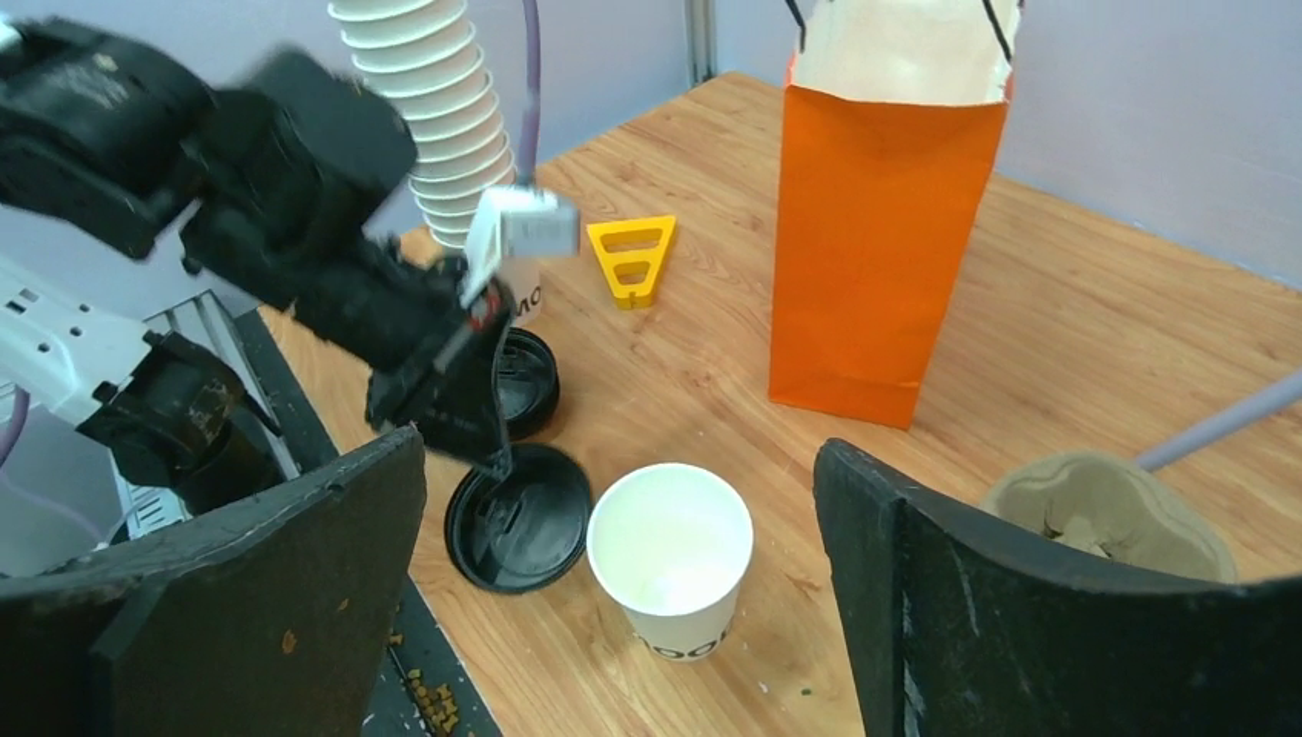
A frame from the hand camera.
the lid near (518, 518) how wide
(Unit: cm)
Answer:
8.8 cm
how far apart the lid near (518, 518) and the white cup near (671, 530)
(Unit: cm)
Answer:
9.6 cm
